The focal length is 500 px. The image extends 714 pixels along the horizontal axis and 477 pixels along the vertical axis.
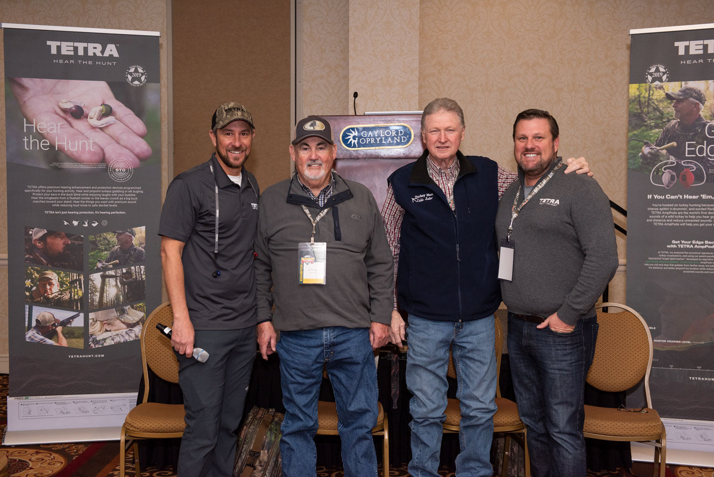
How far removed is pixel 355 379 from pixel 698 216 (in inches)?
86.1

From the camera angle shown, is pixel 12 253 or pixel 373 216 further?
pixel 12 253

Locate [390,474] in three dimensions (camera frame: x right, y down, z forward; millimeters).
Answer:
(175, 1239, 2646)

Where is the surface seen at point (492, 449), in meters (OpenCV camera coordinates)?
(0.72, 1.12, 2.68)

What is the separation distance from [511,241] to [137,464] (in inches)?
82.1

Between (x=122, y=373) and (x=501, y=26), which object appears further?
(x=501, y=26)

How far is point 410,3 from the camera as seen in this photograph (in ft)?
12.4

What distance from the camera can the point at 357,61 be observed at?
3.80 m

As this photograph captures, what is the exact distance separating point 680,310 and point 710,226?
0.50 meters

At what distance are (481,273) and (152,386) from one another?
6.03 ft

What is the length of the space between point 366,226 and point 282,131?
2.29m

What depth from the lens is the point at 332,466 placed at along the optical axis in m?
2.76

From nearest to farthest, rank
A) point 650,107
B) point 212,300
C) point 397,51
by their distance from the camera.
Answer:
point 212,300
point 650,107
point 397,51

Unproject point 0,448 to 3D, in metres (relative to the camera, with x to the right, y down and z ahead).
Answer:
(-2.07, 1.22, 2.93)

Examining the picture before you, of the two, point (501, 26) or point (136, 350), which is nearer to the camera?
point (136, 350)

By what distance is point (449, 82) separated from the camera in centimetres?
416

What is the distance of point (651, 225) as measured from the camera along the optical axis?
290 cm

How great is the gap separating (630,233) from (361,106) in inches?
80.0

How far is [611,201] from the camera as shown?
12.9 ft

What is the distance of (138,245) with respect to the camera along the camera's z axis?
3104mm

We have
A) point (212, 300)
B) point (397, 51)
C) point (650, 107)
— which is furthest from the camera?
point (397, 51)

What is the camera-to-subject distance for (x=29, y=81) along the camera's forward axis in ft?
9.72

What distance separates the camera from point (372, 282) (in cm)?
221
